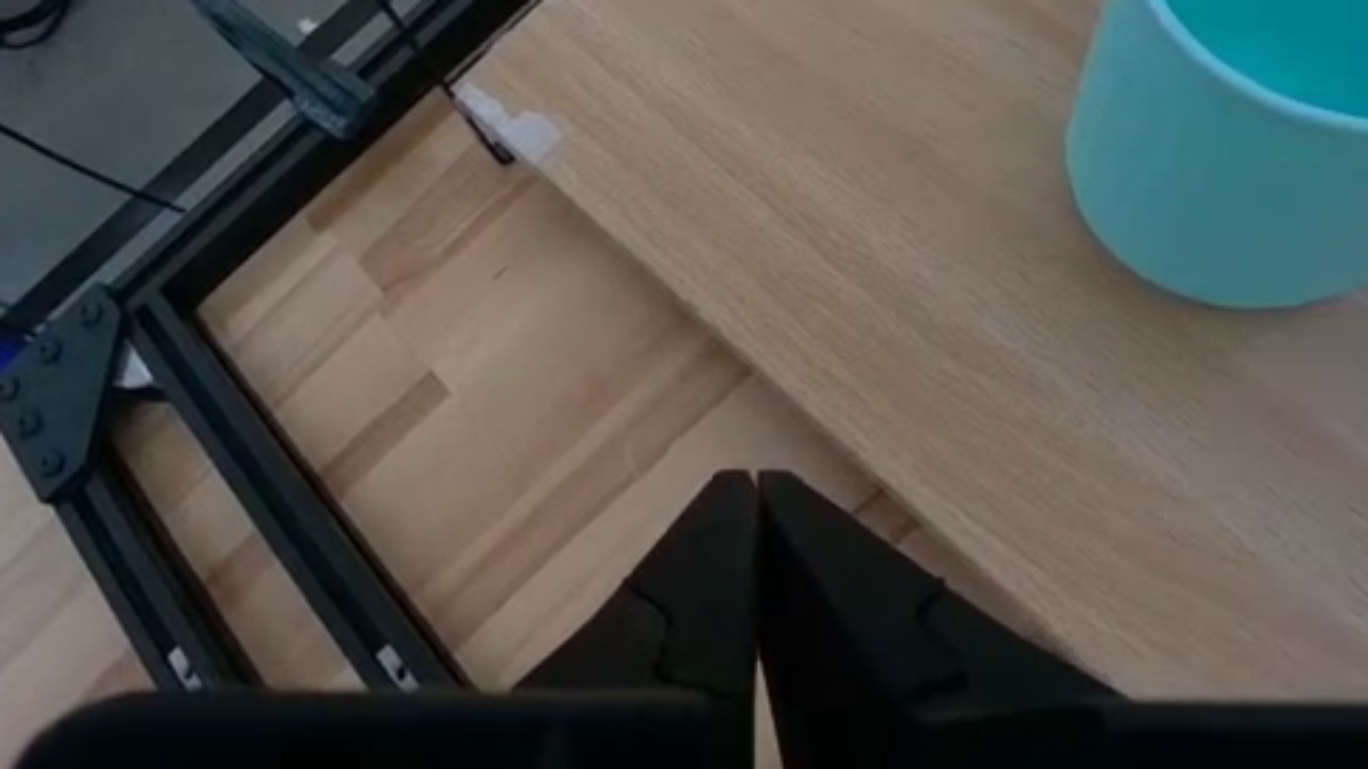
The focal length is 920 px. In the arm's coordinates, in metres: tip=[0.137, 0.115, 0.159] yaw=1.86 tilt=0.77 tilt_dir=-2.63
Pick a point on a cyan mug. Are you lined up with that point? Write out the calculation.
Cyan mug: pixel (1329, 72)
Where the gripper would land if lowered vertically: (826, 639)
Offset right in the picture ≈ 0.131 m
Offset up in the picture ≈ 0.126 m
Picture right, in the arm's axes = (cos(yaw), sin(yaw)) = (cos(1.86), sin(1.86)) = (-0.285, 0.958)
Picture up, in the arm's axes = (-sin(yaw), cos(yaw)) = (-0.958, -0.285)
Move = offset right × picture right + offset up × picture up = 0.131 × (-0.285, 0.958) + 0.126 × (-0.958, -0.285) = (-0.158, 0.090) m
Target = tip + move = (0.137, 0.115) + (-0.158, 0.090) = (-0.021, 0.205) m
Length of the move = √((-0.158)² + 0.090²) = 0.182 m
Lined up (within 0.02 m)? 0.182 ≥ 0.02, so no
